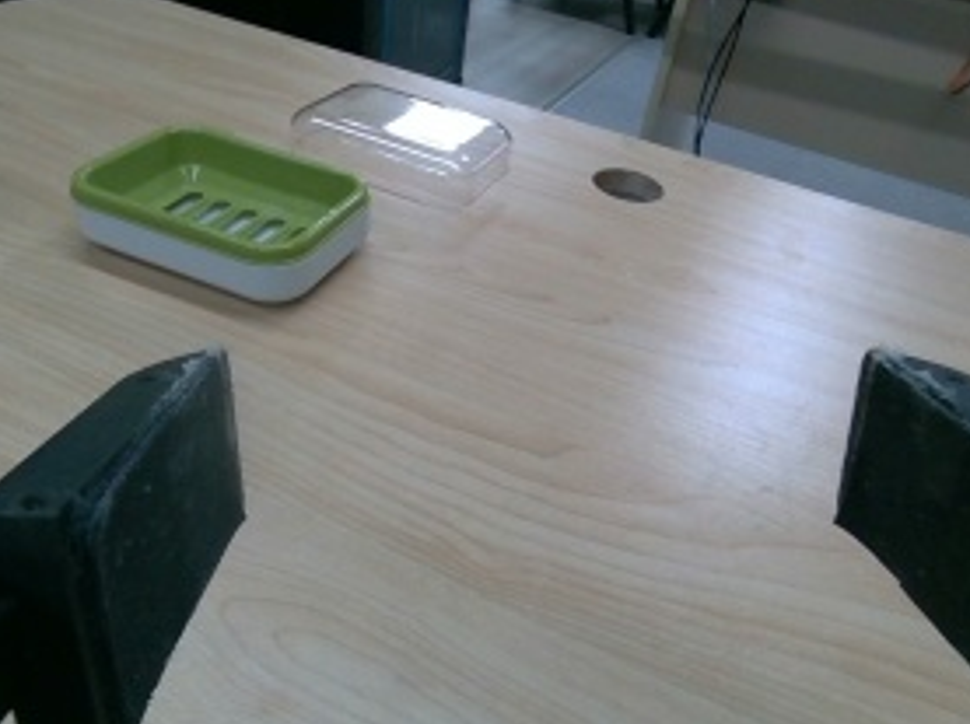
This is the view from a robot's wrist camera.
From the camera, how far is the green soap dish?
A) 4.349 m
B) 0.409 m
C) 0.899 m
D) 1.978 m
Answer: B)
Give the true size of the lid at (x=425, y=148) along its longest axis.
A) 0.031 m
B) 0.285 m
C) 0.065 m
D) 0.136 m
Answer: D)
